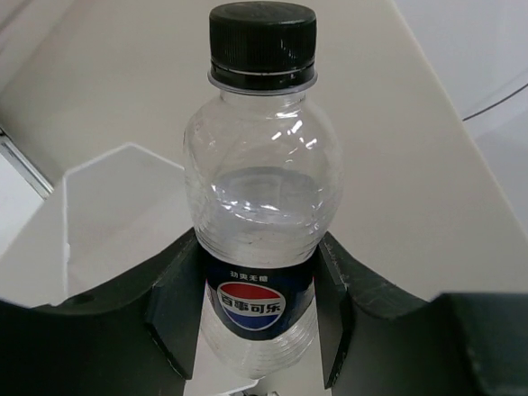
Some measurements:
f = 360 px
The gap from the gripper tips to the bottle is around 5.2 centimetres.
